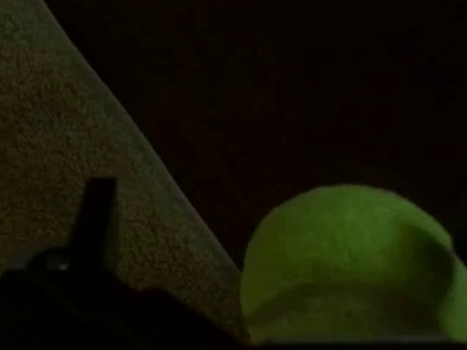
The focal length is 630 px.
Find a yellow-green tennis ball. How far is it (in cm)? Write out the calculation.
Position in the image: (356, 275)
Edges: (244, 263), (461, 262)
Size in the image = √((461 − 244)² + (263 − 262)²) = 217 px
Real size ≈ 5.5 cm
Distance from the camera = focal length × real size ÷ size in the image = 630 × 5.5 ÷ 217 = 16.0 cm
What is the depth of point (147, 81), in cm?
22.1
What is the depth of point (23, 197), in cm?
22.7
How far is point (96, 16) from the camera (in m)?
0.225
